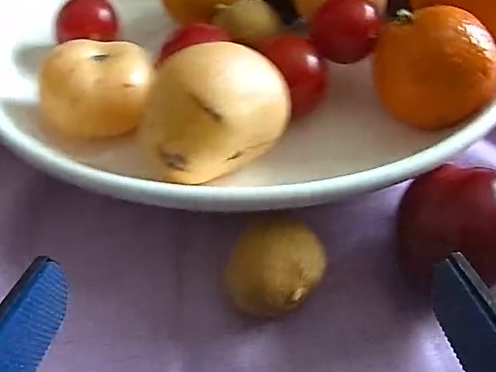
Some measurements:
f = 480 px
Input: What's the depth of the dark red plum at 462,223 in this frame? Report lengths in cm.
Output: 11.8
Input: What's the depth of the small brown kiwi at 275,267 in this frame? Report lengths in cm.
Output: 12.5
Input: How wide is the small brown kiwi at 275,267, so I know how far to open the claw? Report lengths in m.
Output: 0.032
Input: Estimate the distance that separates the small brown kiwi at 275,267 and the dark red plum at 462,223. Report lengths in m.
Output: 0.052
